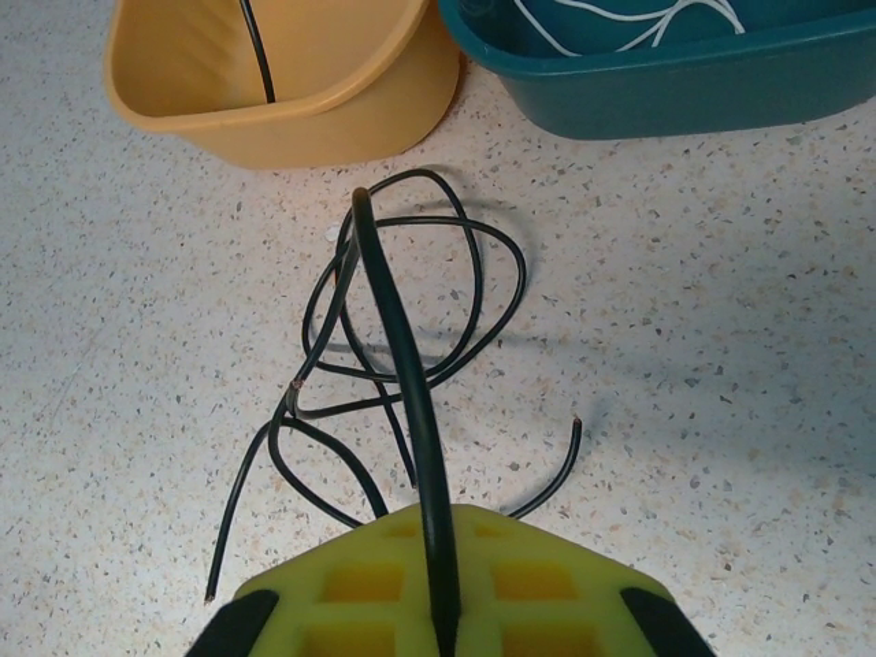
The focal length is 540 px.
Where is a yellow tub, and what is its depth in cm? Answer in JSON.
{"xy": [366, 71], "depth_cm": 18.4}
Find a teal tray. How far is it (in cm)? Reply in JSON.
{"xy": [801, 65], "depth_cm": 14.4}
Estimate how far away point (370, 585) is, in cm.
7.2
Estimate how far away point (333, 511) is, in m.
0.226
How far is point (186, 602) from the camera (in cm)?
24.6
